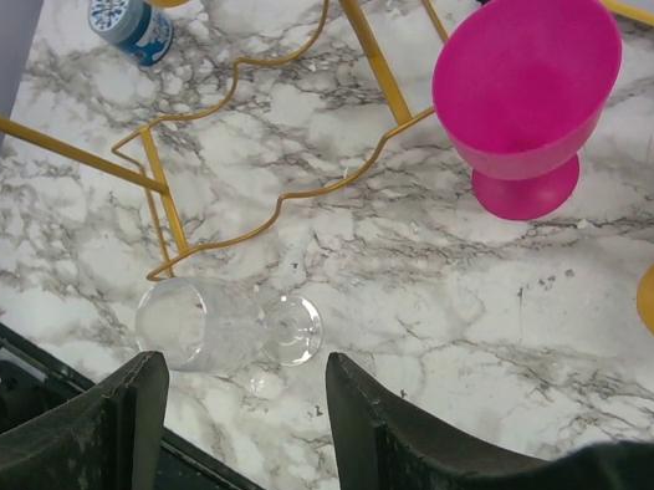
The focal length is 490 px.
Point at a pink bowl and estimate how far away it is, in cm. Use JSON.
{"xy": [525, 75], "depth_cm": 27.8}
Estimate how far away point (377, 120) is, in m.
0.441
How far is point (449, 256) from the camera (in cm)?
40.2
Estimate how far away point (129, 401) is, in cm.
10.8
